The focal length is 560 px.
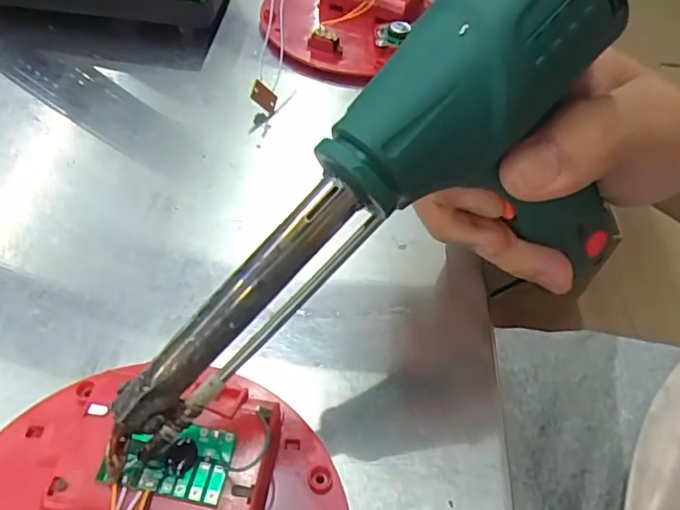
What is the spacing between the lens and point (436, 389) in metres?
0.279

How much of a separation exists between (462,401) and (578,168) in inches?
6.26

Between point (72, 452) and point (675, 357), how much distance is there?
1.276 feet

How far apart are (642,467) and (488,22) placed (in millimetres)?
273

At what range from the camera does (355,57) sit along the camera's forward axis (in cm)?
34.4

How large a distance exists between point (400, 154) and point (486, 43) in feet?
0.117

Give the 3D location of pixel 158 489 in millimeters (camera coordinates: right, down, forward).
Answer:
(-51, 66, 158)

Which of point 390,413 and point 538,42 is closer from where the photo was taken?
point 538,42

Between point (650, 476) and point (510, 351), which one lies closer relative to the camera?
point (650, 476)

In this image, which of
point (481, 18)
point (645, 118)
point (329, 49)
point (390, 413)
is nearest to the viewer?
point (481, 18)

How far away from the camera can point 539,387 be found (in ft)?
1.265

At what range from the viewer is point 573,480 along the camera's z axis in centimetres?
31.8

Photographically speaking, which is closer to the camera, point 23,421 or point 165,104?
point 23,421

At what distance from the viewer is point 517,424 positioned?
368 millimetres

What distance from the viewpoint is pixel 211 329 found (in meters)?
0.141

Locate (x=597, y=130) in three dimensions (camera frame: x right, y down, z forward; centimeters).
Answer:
(7.3, -3.5, 15.8)

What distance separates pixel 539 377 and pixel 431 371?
6.01 inches

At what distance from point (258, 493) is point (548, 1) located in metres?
0.153

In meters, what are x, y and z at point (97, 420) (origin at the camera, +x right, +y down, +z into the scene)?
(-0.073, 0.050, 0.168)

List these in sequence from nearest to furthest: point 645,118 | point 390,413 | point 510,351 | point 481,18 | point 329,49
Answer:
1. point 481,18
2. point 645,118
3. point 390,413
4. point 329,49
5. point 510,351

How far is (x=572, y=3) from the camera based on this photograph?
13.8cm

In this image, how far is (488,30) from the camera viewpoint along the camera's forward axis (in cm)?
13.8

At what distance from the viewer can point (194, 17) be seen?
34.2cm
